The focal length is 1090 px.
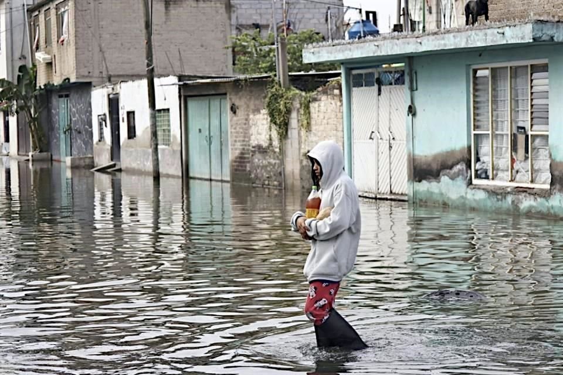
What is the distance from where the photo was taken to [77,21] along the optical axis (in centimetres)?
4366

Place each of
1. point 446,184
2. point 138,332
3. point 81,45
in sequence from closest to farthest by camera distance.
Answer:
point 138,332
point 446,184
point 81,45

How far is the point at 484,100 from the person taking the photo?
61.5 ft

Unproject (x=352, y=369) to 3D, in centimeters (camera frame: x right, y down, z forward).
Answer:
(47, 119, 717)

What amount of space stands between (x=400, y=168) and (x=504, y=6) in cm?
420

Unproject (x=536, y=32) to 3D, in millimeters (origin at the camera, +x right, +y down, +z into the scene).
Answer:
(3710, -2259, 15930)

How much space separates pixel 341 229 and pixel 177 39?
38233mm

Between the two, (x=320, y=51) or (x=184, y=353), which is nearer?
(x=184, y=353)

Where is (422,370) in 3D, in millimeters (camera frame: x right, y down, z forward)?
(908, 1177, 7047)

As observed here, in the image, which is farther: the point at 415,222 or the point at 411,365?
the point at 415,222

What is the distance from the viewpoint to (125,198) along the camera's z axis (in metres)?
24.1

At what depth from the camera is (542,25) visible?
15914mm

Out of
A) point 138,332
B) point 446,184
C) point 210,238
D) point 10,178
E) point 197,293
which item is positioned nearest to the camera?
point 138,332

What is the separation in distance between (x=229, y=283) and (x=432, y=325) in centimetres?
312

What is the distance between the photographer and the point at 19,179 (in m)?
33.1

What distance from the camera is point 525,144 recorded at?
1775 centimetres

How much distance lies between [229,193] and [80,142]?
22.2 metres

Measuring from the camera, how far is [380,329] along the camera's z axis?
850cm

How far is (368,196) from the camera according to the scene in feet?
73.4

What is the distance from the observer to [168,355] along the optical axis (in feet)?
25.6

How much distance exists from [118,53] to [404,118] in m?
24.7

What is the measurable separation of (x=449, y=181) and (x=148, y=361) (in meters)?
12.7
